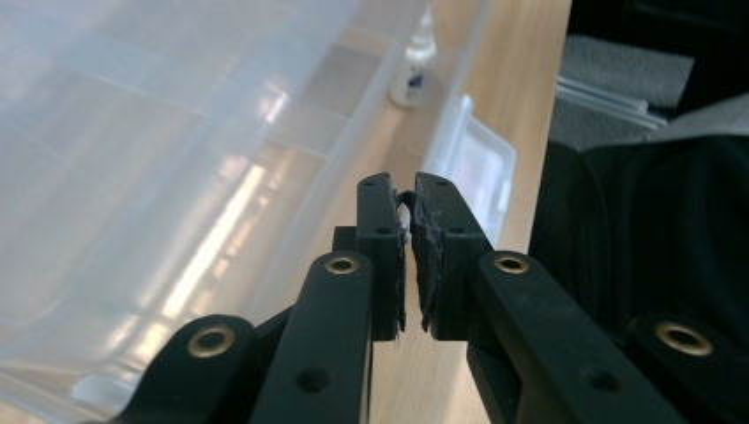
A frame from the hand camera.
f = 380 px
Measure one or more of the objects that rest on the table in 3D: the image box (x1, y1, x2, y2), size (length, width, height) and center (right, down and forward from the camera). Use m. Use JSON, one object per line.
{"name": "white plastic bottle", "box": [389, 7, 436, 108], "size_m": [0.028, 0.027, 0.067], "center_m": [0.029, -0.113, 0.299]}

